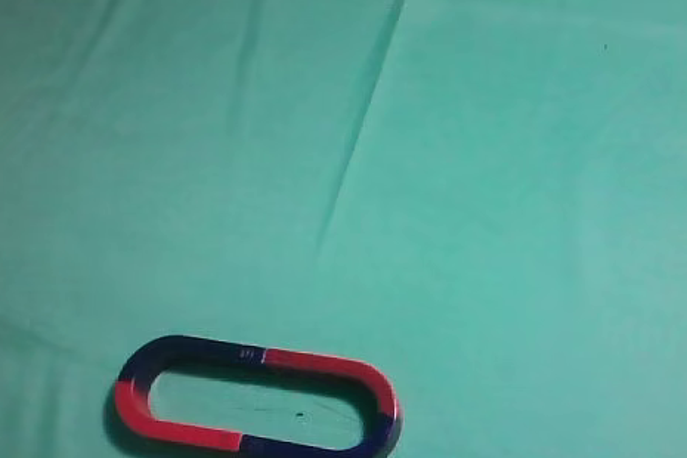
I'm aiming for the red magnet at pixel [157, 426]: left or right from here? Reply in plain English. Hmm, left.
